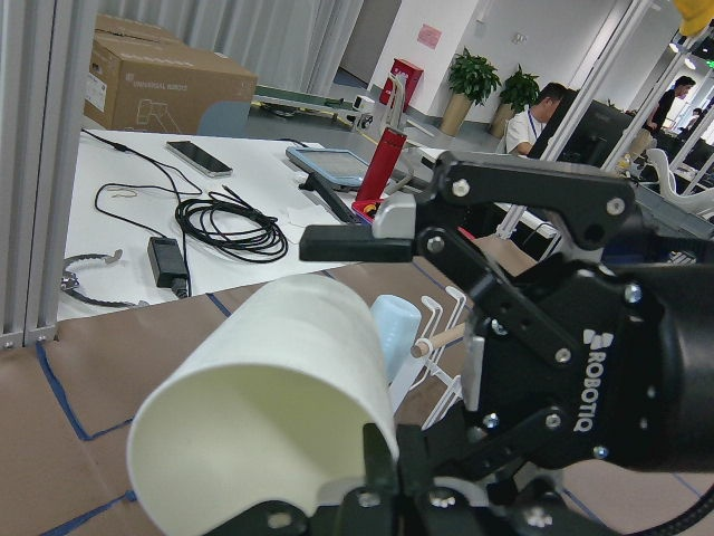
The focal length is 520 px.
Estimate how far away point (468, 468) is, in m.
0.198
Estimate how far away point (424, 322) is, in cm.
89.6
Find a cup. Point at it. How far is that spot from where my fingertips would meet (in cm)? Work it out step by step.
Where the fingertips would meet: at (399, 455), depth ≈ 16.0 cm
Cup: at (257, 421), depth ≈ 19.2 cm
Forward = object depth − fingertip depth = 19.2 − 16.0 = 3.2 cm
Right of the fingertips ≈ -5.1 cm
Down from the fingertips ≈ -0.1 cm
Total distance = √(forward² + right² + down²) = √(3.2² + (-5.1)² + (-0.1)²) = 6.0 cm
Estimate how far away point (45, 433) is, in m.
0.478
